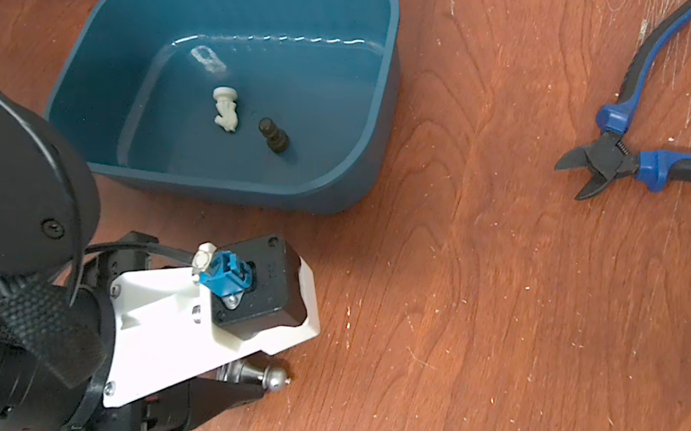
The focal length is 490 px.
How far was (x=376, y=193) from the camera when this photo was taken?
33.7 cm

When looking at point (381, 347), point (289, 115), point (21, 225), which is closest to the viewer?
point (21, 225)

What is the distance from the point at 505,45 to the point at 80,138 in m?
0.320

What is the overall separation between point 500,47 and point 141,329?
0.286 metres

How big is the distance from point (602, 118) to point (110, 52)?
0.367 m

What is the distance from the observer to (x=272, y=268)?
0.205 meters

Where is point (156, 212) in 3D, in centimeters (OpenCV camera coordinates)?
(-13.9, -0.3, 38.7)

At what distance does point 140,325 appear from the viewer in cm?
20.5

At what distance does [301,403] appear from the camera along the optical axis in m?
0.304

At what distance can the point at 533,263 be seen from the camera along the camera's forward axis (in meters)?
0.288

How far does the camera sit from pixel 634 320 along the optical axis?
26.1 centimetres

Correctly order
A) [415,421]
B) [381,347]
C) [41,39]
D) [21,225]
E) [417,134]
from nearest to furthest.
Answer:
[21,225] < [415,421] < [381,347] < [417,134] < [41,39]

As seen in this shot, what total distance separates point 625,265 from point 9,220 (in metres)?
0.286

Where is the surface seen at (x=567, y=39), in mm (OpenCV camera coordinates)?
(159, -117, 332)

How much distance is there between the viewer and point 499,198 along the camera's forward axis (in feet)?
1.011

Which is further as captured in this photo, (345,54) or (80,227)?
(345,54)

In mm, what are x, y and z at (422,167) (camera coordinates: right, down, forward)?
(54, -31, 332)

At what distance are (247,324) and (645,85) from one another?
0.927ft

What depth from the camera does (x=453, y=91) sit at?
346 millimetres

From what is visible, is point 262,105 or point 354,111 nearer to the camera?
point 354,111

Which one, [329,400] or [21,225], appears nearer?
[21,225]

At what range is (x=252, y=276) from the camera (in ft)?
0.675

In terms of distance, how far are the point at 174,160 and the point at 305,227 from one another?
0.410ft
